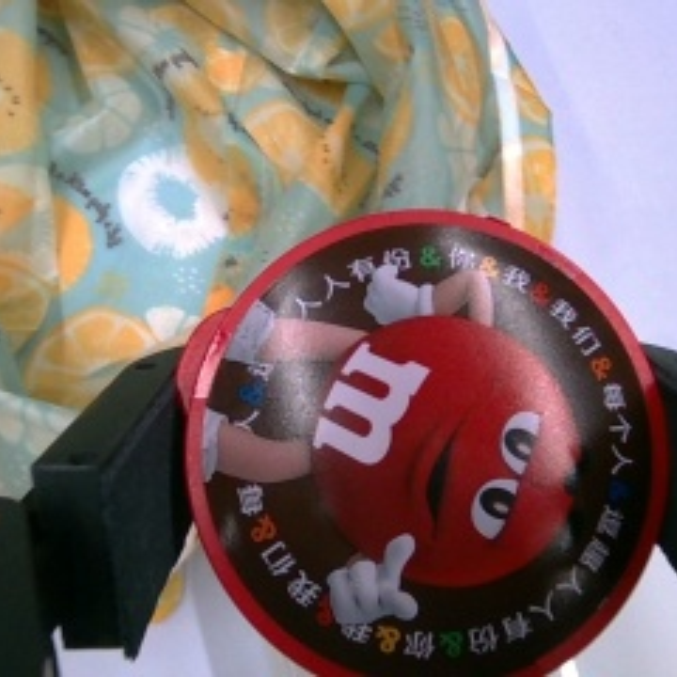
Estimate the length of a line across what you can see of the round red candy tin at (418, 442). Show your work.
Actual size ~ 5.6 cm
Opposite edges: (187, 442), (664, 442)
Size in pixels = 664 - 187 = 477 px
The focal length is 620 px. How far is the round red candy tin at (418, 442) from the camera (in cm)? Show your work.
Depth = focal length * actual size / size in pixels = 620 * 5.6 / 477 = 7.3 cm
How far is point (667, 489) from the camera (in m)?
0.078
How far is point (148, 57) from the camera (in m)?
0.231
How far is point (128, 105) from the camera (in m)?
0.239
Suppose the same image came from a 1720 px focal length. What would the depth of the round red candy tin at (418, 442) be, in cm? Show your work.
Depth = focal length * actual size / size in pixels = 1720 * 5.6 / 477 = 20.2 cm
